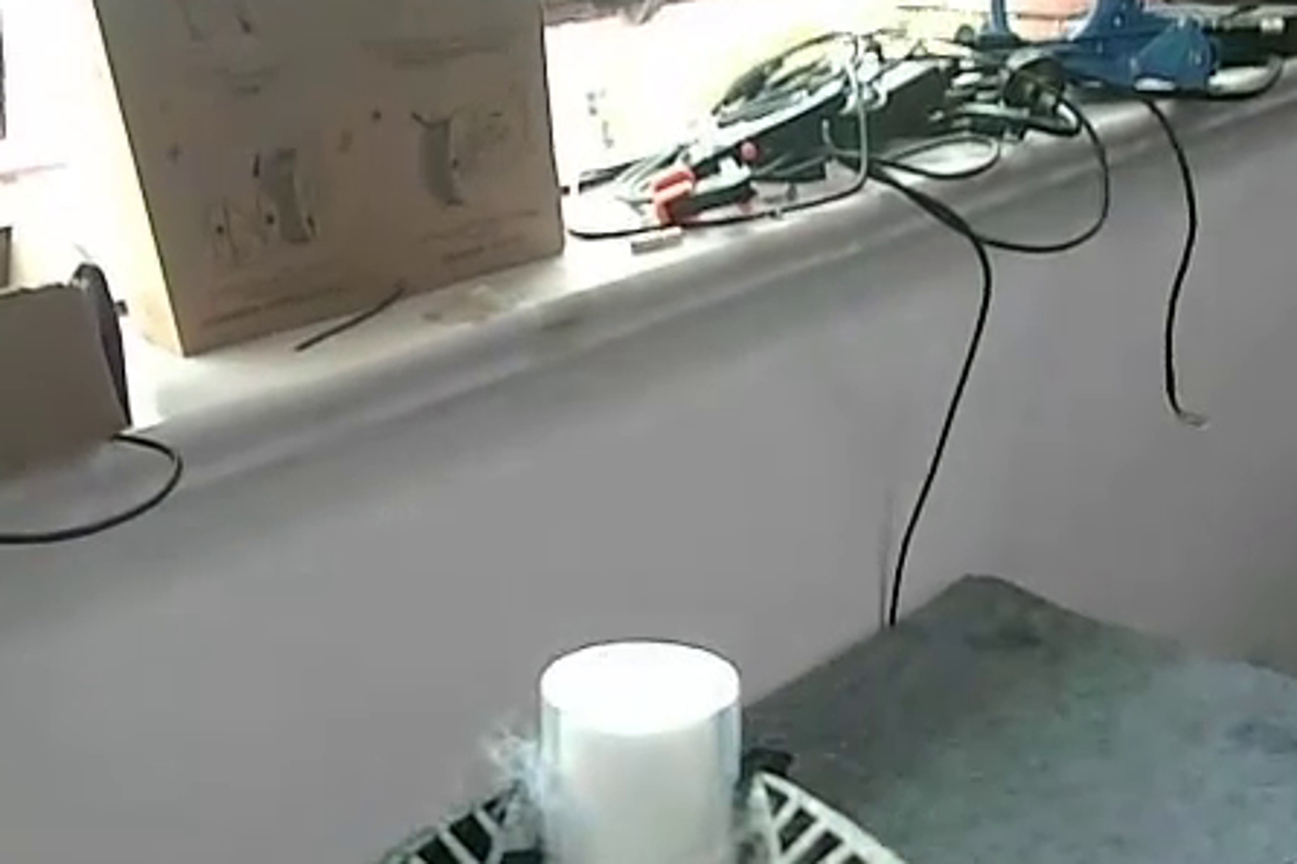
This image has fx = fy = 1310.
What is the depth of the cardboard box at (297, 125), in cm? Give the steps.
True size ≈ 19.1 cm
Opposite edges: (100, 137), (547, 111)
Size in the image = √((547 − 100)² + (137 − 111)²) = 448 px
Distance from the camera = focal length × true size ÷ size in the image = 1310 × 19.1 ÷ 448 = 55.9 cm
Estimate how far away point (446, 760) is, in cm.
60.2
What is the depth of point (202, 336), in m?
0.52
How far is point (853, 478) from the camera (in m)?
0.74
